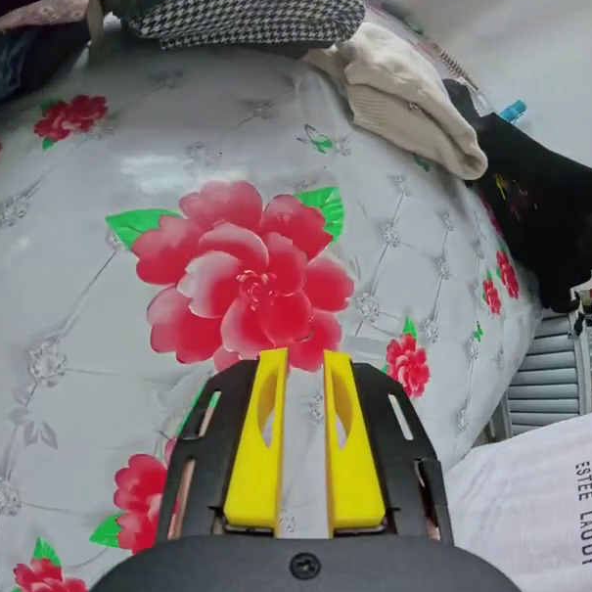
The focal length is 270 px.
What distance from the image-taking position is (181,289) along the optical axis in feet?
0.488

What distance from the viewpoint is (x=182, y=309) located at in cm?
14.6

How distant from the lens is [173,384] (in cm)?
13.2

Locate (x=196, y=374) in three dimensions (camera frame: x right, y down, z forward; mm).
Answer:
(-55, 40, 139)

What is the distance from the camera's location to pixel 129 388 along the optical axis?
121 mm

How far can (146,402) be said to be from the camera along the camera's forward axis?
0.123m

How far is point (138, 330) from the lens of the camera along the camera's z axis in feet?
0.433

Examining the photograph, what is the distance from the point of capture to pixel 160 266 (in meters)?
0.145

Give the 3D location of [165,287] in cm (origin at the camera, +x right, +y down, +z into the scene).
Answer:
(-7.2, -0.7, 14.4)

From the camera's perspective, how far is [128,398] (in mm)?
120

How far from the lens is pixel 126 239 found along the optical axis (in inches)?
5.48
